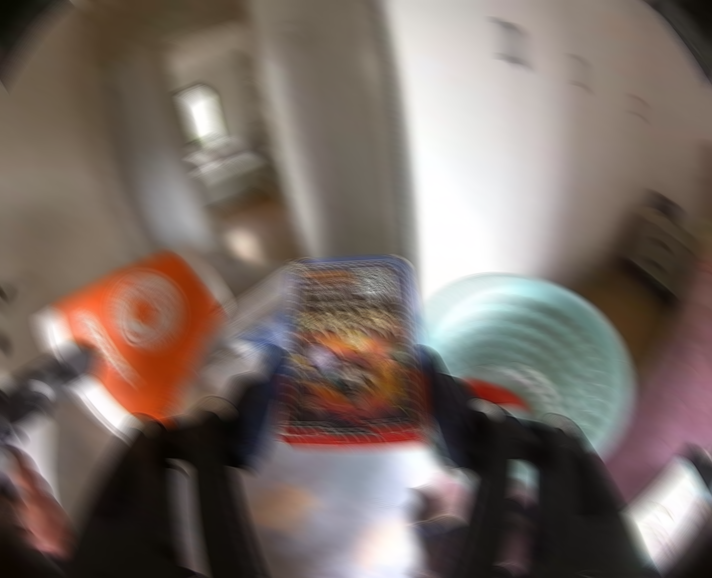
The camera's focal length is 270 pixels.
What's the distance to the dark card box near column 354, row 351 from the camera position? Around 10.9 cm.
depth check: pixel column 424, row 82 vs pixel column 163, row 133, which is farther Pixel column 163, row 133.
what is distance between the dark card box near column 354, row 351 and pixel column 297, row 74 Around 105.7 cm.
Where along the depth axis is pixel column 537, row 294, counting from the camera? Around 32.4 cm.
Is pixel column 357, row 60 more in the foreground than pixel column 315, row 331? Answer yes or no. No.
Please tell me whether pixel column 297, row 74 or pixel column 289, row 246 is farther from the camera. Pixel column 289, row 246.
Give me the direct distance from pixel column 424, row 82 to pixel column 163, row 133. Around 214.9 cm.
